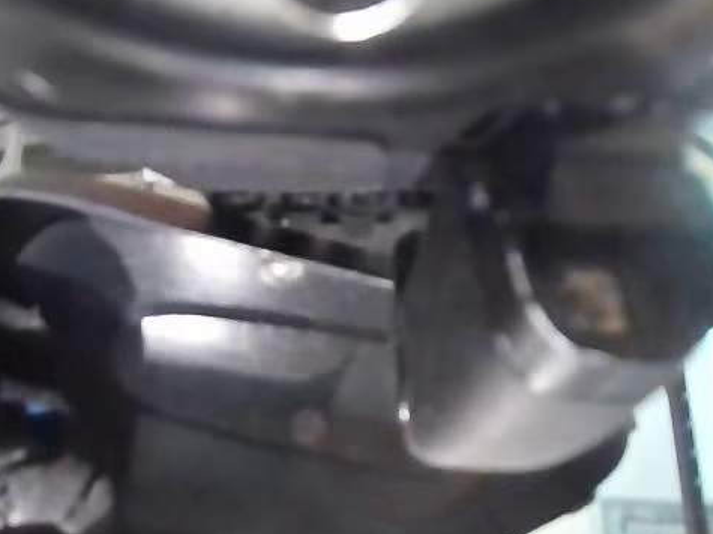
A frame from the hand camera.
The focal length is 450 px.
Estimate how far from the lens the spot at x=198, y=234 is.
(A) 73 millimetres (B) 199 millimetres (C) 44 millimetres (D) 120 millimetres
(D)

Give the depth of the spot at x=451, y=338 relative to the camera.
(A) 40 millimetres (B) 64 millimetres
(B)

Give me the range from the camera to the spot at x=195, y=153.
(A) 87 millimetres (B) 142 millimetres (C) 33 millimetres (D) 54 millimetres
(D)

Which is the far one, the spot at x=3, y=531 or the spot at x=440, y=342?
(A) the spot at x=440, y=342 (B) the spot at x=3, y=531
(B)

